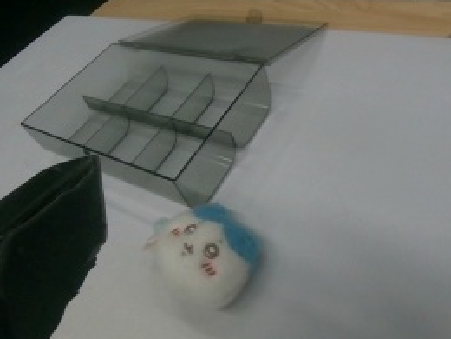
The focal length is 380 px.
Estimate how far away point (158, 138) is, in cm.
31.0
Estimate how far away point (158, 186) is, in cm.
26.2
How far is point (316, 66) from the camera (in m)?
0.350
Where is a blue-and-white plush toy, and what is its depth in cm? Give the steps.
Pixel: (205, 247)
Edge pixels: (169, 286), (234, 221)
Size in pixels = √((234 - 169)² + (286 - 221)²) = 92 px
Physical size ≈ 5.2 cm
Depth = focal length × physical size / size in pixels = 380 × 5.2 / 92 = 21.5 cm
